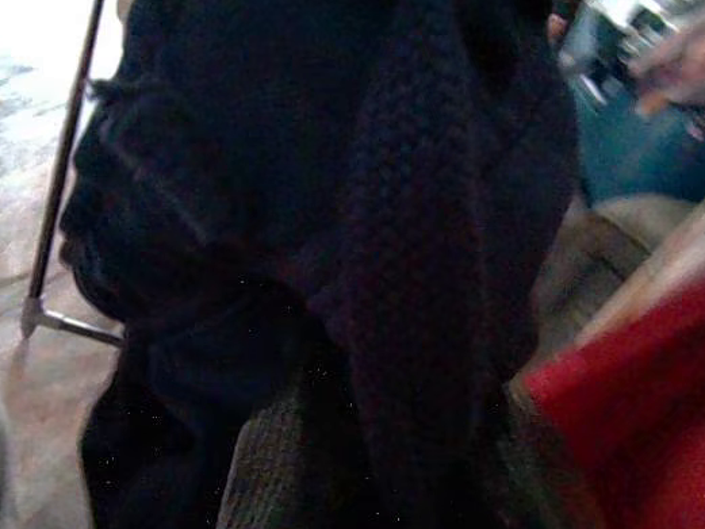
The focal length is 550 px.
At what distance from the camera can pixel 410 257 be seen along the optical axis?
5.6cm

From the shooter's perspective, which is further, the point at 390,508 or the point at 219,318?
the point at 219,318

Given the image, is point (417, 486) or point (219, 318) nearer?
point (417, 486)

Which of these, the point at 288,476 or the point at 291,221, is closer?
the point at 288,476

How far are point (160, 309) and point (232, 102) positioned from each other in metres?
0.05

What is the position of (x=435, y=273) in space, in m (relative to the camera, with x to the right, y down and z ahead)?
(0.008, 0.001, 0.056)

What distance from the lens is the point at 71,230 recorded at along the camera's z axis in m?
0.12

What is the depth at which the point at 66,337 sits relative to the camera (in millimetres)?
861

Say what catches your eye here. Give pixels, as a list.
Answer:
- thin metal stand leg (64, 152)

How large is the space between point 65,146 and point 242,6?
2.546ft

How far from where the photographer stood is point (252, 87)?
0.241ft

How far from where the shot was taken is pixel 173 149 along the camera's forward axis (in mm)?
79

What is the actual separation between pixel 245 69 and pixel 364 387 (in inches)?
1.77

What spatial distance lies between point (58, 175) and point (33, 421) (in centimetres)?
35.1

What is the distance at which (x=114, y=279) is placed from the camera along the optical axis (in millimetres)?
106

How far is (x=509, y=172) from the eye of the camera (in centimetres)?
7.0

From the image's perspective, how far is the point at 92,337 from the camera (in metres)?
0.87

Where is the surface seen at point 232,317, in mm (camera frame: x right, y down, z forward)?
(-21, 9, 97)
